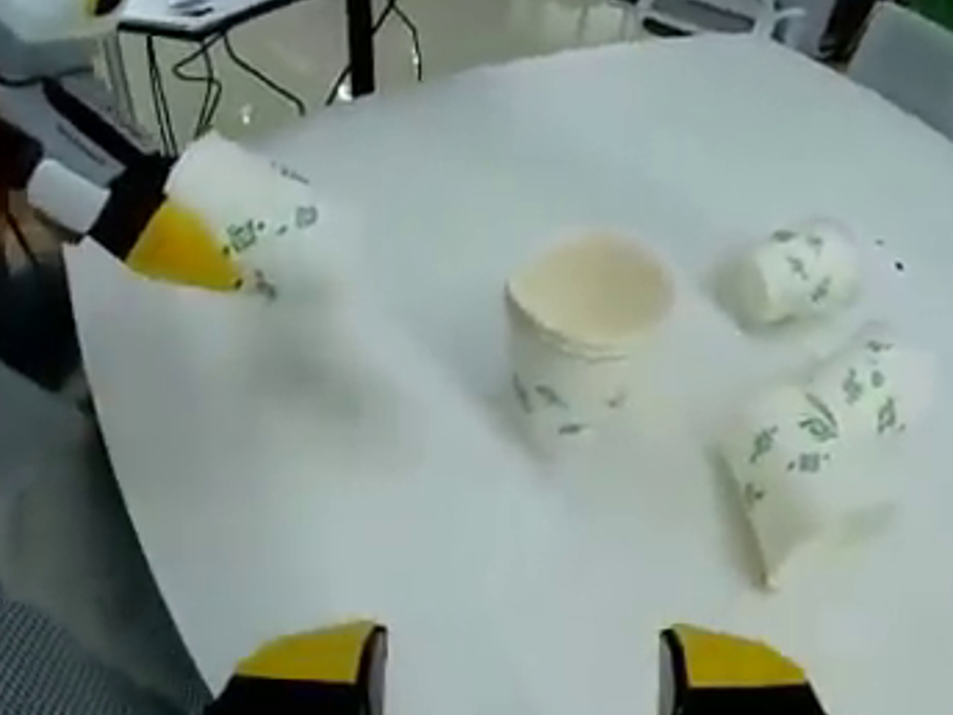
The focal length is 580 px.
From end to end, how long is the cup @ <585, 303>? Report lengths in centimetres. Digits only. 8.4
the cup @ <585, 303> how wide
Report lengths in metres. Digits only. 0.060
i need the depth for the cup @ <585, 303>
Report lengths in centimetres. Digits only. 23.2
